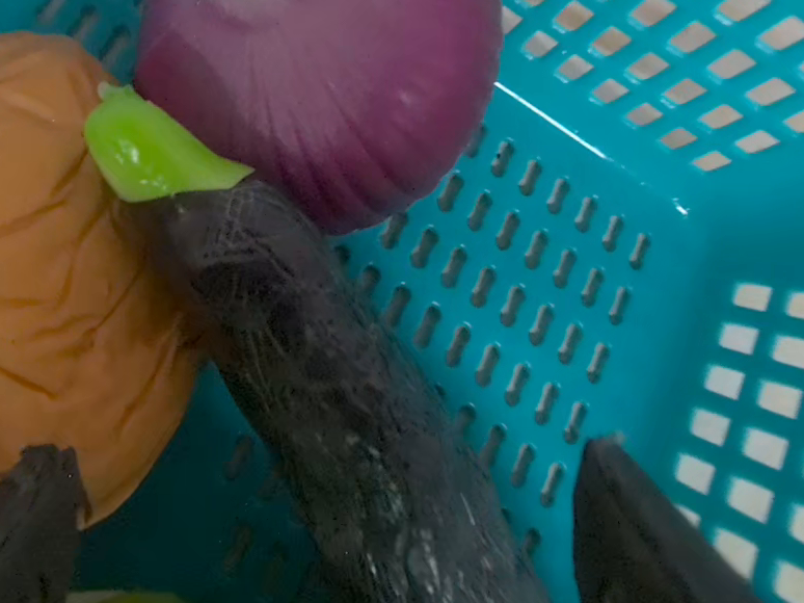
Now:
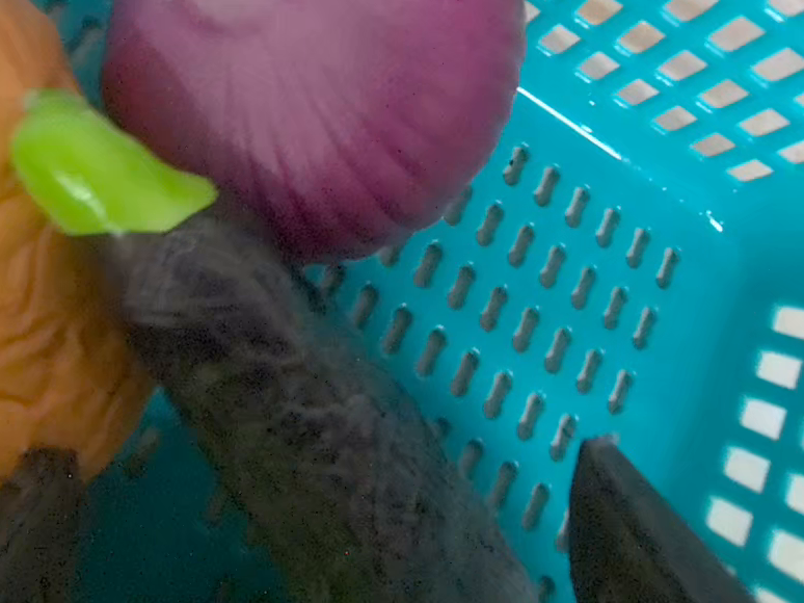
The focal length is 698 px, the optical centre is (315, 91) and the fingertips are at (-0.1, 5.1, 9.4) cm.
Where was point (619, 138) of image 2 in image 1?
[595, 133]
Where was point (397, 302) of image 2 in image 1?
[397, 281]
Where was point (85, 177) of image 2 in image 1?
[146, 150]
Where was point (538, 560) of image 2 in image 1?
[526, 515]
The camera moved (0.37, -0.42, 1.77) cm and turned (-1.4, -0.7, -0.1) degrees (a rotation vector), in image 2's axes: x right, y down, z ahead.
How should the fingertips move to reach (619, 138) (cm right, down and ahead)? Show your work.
Same point in image 1: (595, 133)
Lens distortion: small
Without the rotation = (595, 133) rotated by (1.4, 0.7, 0.1) degrees = (605, 117)
Disparity in y = 117 - 138 = -21 px
Pixels from centre = 117 - 91 = 26 px
Depth = (focal length * move down - pixels from centre * move ahead) / disparity = (698 * (-0.42) - 26 * 1.77) / (-21) = (-293.16 - 46.02) / (-21) = -339.18 / (-21) = 16.2 cm
Right of the camera = (x - centre x) * depth / focal length = (619 - 315) * 16.2 / 698 = 7.1 cm
Down from the camera = (y - centre y) * depth / focal length = (138 - 91) * 16.2 / 698 = 1.1 cm
Offset = (right, down, depth) - fingertips = (7.1, 1.1, 16.2) - (-0.1, 5.1, 9.4) = (7.2, -4.0, 6.8) cm
Would the fingertips close on that exact spot? no
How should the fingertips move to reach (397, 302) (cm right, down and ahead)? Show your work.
Same point in image 1: (397, 281)
Lens distortion: small
Without the rotation = (397, 281) rotated by (1.4, 0.7, 0.1) degrees = (405, 263)
Disparity in y = 263 - 302 = -39 px
Pixels from centre = 263 - 91 = 172 px
Depth = (focal length * move down - pixels from centre * move ahead) / disparity = (698 * (-0.42) - 172 * 1.77) / (-39) = (-293.16 - 304.44) / (-39) = -597.6 / (-39) = 15.3 cm
Right of the camera ≈ 1.8 cm
Down from the camera ≈ 4.3 cm
Offset = (right, down, depth) - fingertips = (1.8, 4.3, 15.3) - (-0.1, 5.1, 9.4) = (1.9, -0.8, 5.9) cm
Would the fingertips close on that exact spot? no
